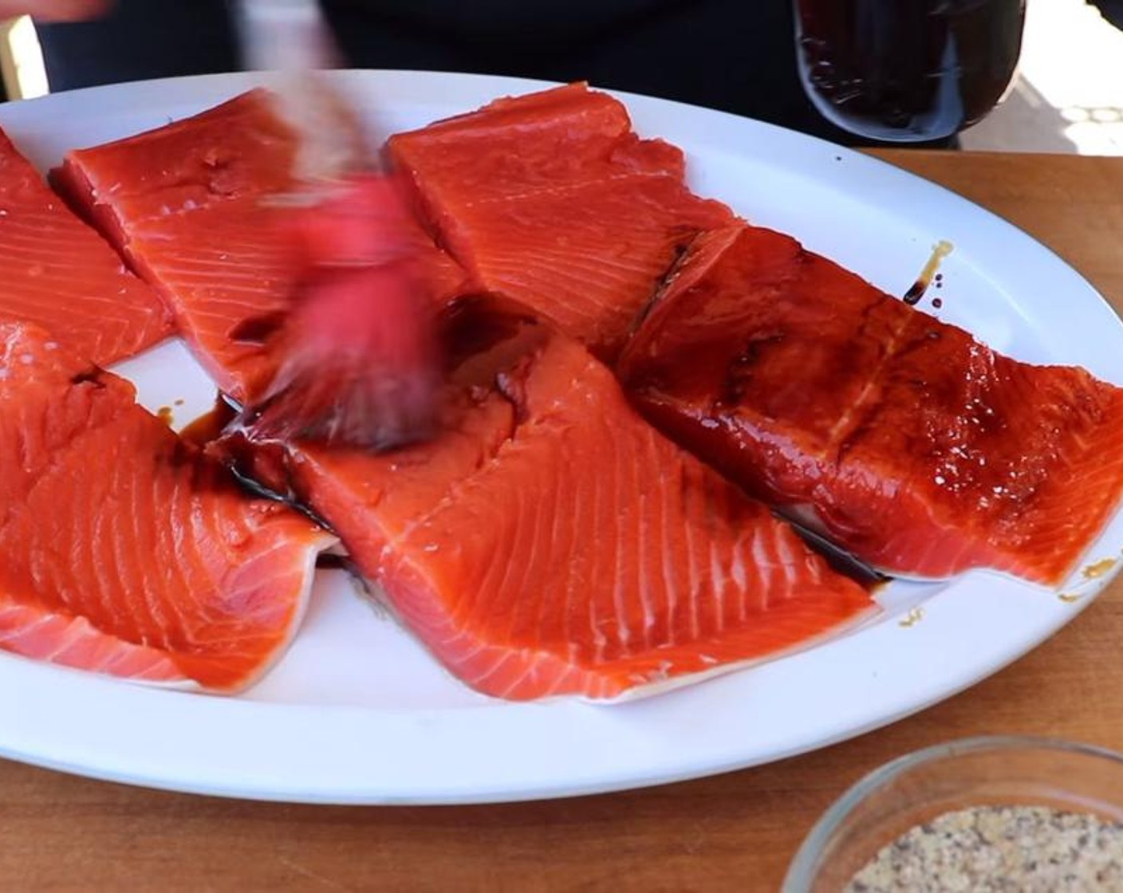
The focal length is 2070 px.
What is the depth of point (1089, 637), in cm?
46.2
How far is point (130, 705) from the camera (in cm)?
41.5
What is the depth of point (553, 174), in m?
0.58
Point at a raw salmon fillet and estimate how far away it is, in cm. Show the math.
Pixel: (564, 538)
Edge pixels: (227, 448), (864, 615)
Apparent size = sqrt((864 - 227)^2 + (615 - 448)^2) = 659 px
True size: about 14.5 cm
Distance from the camera = focal length * true size / apparent size = 2070 * 14.5 / 659 = 45.5 cm
